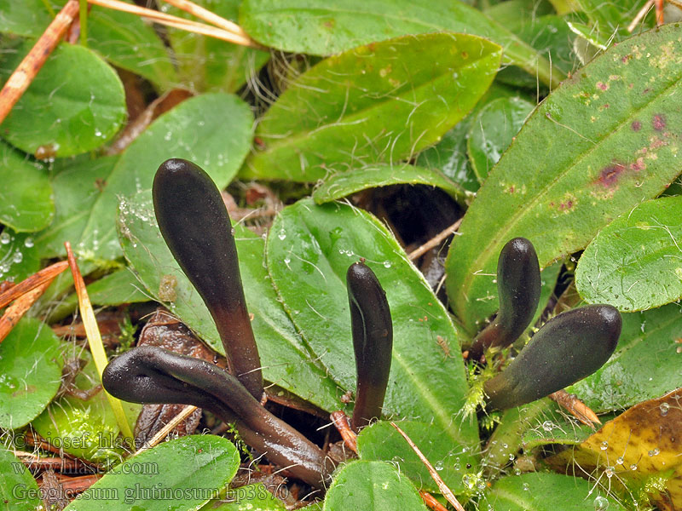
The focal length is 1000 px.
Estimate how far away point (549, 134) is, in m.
0.15
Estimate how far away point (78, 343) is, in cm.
16.2
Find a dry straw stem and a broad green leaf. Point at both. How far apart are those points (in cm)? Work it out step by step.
Dry straw stem: at (96, 340), depth ≈ 15.7 cm
Broad green leaf: at (374, 117), depth ≈ 17.3 cm
Offset in the image plane ≈ 5.8 cm
Depth offset = 17.3 - 15.7 = 1.6 cm
Total distance = √(offset in the image plane² + depth offset²) = √(5.8² + 1.6²) = 6.0 cm
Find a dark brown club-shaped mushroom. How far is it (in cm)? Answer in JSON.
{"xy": [209, 259], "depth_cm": 13.1}
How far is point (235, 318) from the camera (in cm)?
13.7
